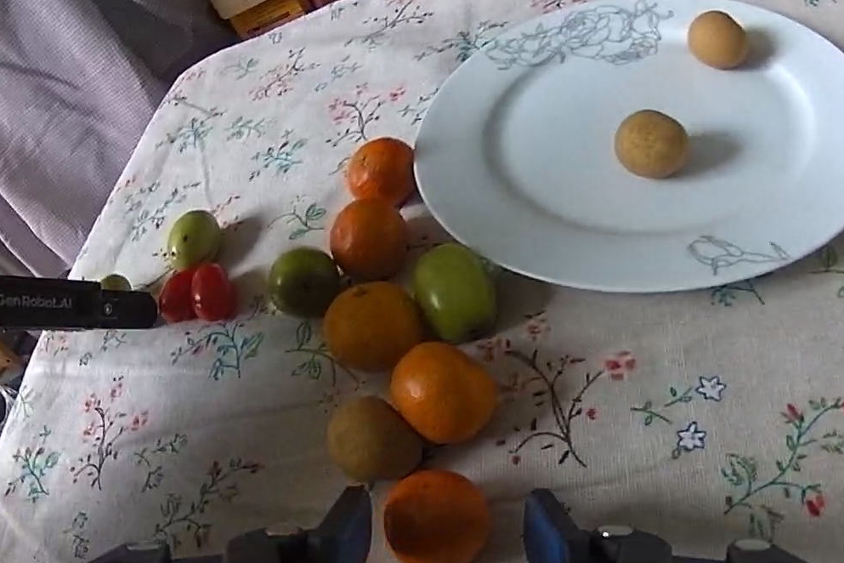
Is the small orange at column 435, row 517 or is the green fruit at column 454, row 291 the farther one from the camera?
green fruit
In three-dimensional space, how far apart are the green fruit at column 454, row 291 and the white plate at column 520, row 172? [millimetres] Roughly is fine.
76
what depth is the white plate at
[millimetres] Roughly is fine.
256
